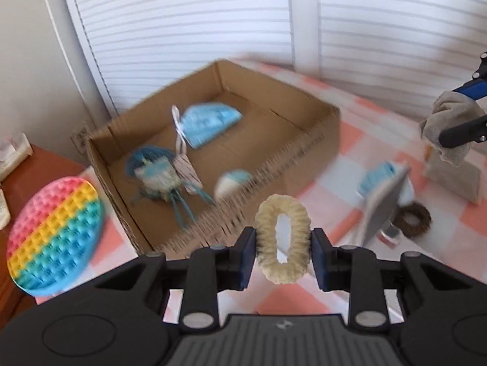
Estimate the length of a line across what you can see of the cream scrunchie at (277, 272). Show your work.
True size: about 4.6 cm
Opposite edges: (283, 195), (283, 283)
Apparent size = 283 - 195 = 88 px
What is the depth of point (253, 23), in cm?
54.8
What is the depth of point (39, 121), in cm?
68.4
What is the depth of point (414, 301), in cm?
7.2
